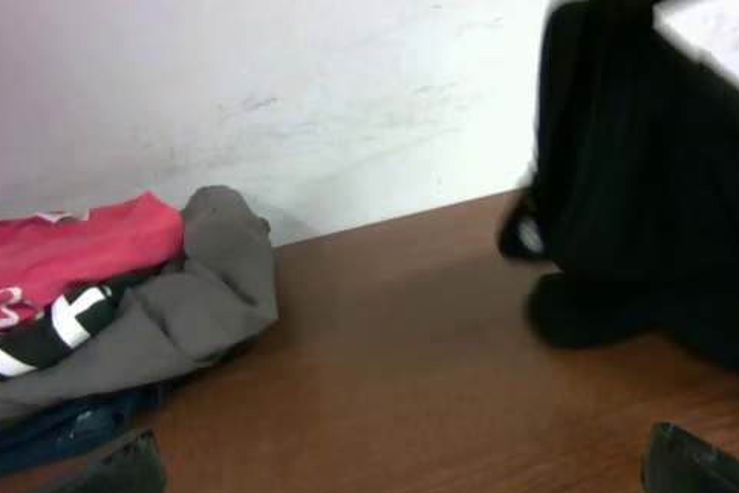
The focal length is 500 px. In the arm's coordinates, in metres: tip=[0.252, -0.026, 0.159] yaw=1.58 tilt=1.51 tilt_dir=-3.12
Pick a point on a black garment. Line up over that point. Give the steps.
Black garment: pixel (675, 208)
Spot straight below the gripper: below the picture
Offset right in the picture ≈ 0.158 m
Offset up in the picture ≈ 0.225 m
Picture right, in the arm's axes = (cos(yaw), sin(yaw)) = (cos(1.58), sin(1.58)) = (-0.009, 1.000)
Picture up, in the arm's axes = (-sin(yaw), cos(yaw)) = (-1.000, -0.009)
Move = offset right · picture right + offset up · picture up = 0.158 · (-0.009, 1.000) + 0.225 · (-1.000, -0.009) = (-0.226, 0.156) m
Goal = tip + move = (0.252, -0.026) + (-0.226, 0.156) = (0.026, 0.130) m
Distance to move = √((-0.226)² + 0.156²) = 0.275 m
Lined up already (within 0.02 m)? 0.275 ≥ 0.02, so no
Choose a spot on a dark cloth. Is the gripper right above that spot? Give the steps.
Dark cloth: pixel (77, 426)
Spot straight below the gripper: below the picture
Offset right in the picture ≈ -0.271 m
Offset up in the picture ≈ 0.192 m
Picture right, in the arm's axes = (cos(yaw), sin(yaw)) = (cos(1.58), sin(1.58)) = (-0.009, 1.000)
Picture up, in the arm's axes = (-sin(yaw), cos(yaw)) = (-1.000, -0.009)
Move = offset right · picture right + offset up · picture up = -0.271 · (-0.009, 1.000) + 0.192 · (-1.000, -0.009) = (-0.190, -0.273) m
Goal = tip + move = (0.252, -0.026) + (-0.190, -0.273) = (0.062, -0.299) m
Distance to move = √((-0.190)² + (-0.273)²) = 0.333 m
Lined up (within 0.02 m)? 0.333 ≥ 0.02, so no
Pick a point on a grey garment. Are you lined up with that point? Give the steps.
Grey garment: pixel (202, 305)
Spot straight below the gripper: below the picture
Offset right in the picture ≈ -0.179 m
Offset up in the picture ≈ 0.255 m
Picture right, in the arm's axes = (cos(yaw), sin(yaw)) = (cos(1.58), sin(1.58)) = (-0.009, 1.000)
Picture up, in the arm's axes = (-sin(yaw), cos(yaw)) = (-1.000, -0.009)
Move = offset right · picture right + offset up · picture up = -0.179 · (-0.009, 1.000) + 0.255 · (-1.000, -0.009) = (-0.253, -0.181) m
Goal = tip + move = (0.252, -0.026) + (-0.253, -0.181) = (-0.001, -0.207) m
Distance to move = √((-0.253)² + (-0.181)²) = 0.311 m
Lined up (within 0.02 m)? 0.311 ≥ 0.02, so no
